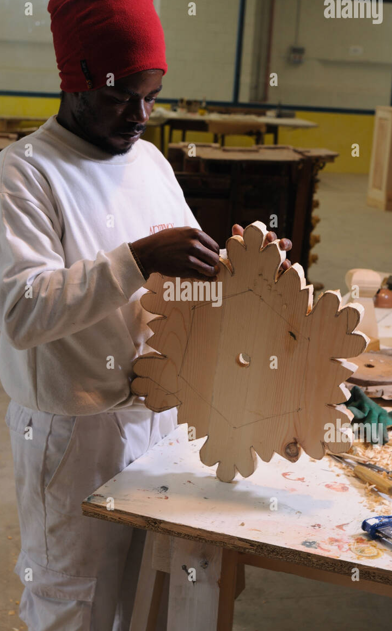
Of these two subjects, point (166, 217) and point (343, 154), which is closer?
point (166, 217)

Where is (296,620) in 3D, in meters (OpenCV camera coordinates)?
(0.33, 1.00, 2.46)

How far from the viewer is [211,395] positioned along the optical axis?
5.08ft

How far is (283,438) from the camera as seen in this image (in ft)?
4.91

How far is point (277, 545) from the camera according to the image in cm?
131

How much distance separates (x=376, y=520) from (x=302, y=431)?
221mm

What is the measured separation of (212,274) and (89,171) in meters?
0.33

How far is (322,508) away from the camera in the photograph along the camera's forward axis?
1449 mm

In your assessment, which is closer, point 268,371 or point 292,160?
point 268,371

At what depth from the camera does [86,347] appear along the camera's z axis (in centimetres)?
148

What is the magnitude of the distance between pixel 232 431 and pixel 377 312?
143cm

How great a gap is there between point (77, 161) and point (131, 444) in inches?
23.8

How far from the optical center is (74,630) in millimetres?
1569

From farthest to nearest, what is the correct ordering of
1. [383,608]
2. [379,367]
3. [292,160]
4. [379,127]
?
[379,127] > [292,160] > [383,608] > [379,367]

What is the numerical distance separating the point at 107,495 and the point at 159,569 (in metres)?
0.22

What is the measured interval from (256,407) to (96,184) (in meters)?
0.55

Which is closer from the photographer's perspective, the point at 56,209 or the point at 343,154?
the point at 56,209

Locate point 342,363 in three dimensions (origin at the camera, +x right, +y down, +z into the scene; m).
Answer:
(0.28, 0.09, 1.44)

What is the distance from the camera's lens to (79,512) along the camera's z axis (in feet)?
5.17

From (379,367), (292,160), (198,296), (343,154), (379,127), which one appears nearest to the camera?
(198,296)

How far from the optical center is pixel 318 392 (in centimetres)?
146

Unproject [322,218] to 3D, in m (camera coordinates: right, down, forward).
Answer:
(1.51, -1.16, 9.02)

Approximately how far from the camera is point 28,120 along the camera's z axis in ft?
32.6
